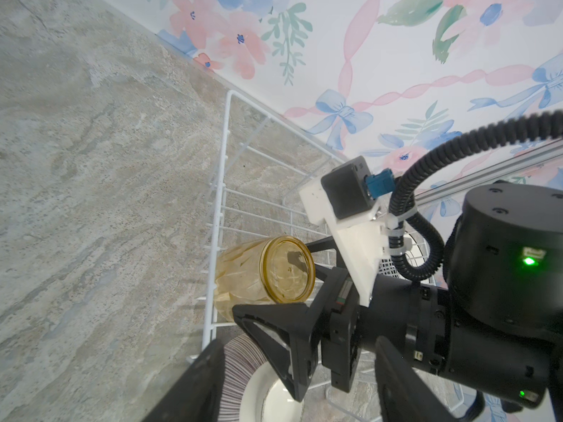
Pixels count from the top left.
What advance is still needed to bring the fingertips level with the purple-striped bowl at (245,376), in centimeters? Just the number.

7.2

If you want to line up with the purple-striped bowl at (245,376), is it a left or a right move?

left

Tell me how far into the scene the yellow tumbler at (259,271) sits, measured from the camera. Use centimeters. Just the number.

20.8

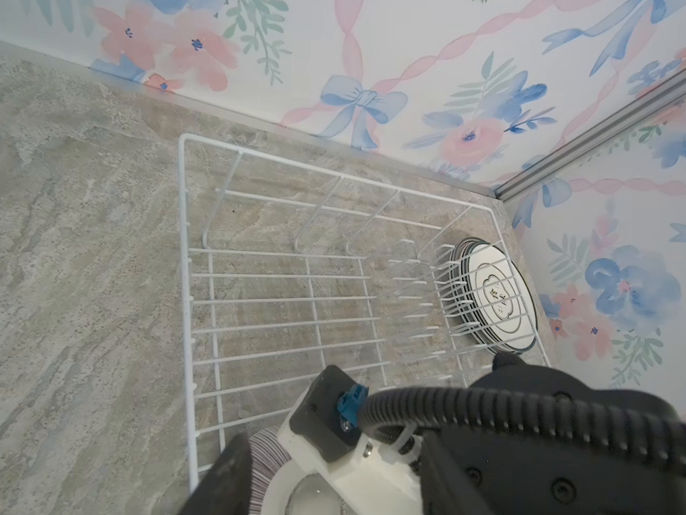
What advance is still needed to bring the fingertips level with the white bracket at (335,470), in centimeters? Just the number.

4.8

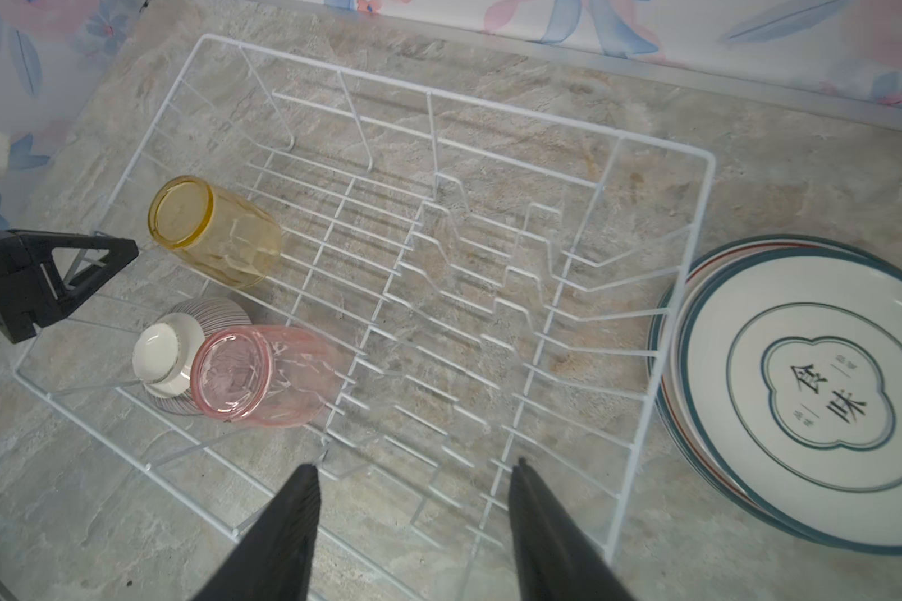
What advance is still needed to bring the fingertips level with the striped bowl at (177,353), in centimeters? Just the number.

18.6

